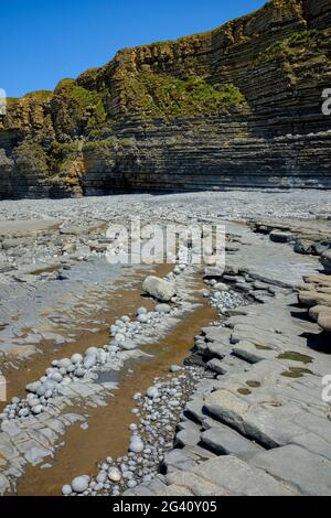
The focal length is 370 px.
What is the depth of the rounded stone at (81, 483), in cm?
435.9
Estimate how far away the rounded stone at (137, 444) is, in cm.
498.4
